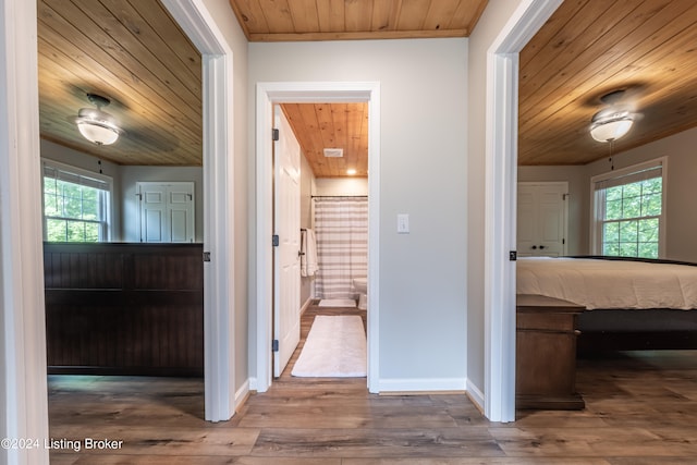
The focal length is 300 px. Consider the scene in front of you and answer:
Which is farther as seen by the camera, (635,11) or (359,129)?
(359,129)

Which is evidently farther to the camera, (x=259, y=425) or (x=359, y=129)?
(x=359, y=129)

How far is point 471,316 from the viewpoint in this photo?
5.85 feet

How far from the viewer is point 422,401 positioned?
1.74 meters

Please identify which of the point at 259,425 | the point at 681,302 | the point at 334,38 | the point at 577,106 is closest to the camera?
the point at 259,425

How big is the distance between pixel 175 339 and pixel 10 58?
1.77 m

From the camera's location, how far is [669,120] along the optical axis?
3.19 m

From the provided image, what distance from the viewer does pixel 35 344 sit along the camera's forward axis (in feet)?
2.23

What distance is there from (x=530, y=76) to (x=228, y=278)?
260 centimetres

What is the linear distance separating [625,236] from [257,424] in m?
5.25

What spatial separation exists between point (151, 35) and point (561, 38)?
246 cm

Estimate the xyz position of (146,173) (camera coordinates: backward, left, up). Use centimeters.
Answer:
(-454, 304, 89)

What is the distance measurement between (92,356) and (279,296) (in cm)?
127

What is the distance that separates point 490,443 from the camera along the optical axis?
1.38 metres

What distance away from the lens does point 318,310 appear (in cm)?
391

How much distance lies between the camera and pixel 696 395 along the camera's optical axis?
1809 mm

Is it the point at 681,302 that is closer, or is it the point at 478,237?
the point at 478,237

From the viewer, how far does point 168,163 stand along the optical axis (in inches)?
178

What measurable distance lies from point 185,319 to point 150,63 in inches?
67.5

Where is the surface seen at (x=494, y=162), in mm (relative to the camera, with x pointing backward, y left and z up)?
(-1513, -736, 350)

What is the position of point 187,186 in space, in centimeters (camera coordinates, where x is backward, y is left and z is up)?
(-460, 245, 70)

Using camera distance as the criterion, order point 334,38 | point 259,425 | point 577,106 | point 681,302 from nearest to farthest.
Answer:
point 259,425
point 334,38
point 681,302
point 577,106

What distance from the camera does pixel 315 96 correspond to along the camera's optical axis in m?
1.88
